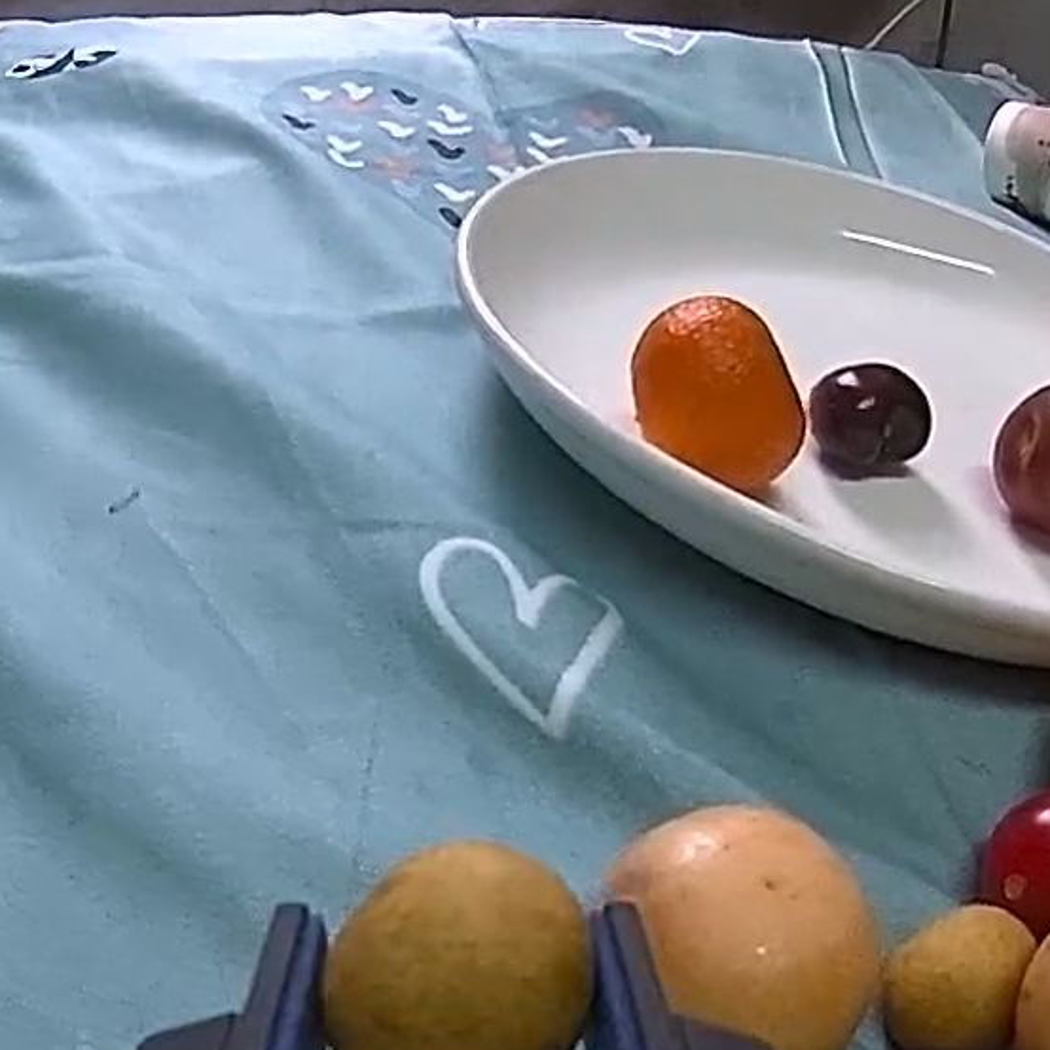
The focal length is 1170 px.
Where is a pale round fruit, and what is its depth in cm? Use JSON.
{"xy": [749, 935], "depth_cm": 15.7}
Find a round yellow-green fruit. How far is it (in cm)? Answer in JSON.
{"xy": [461, 973], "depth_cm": 10.6}
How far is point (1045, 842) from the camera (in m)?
0.181
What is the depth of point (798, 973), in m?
0.155
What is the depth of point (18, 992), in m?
0.166
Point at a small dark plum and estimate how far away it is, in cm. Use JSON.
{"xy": [868, 417], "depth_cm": 27.1}
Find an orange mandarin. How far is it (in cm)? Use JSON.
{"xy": [711, 389], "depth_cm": 24.4}
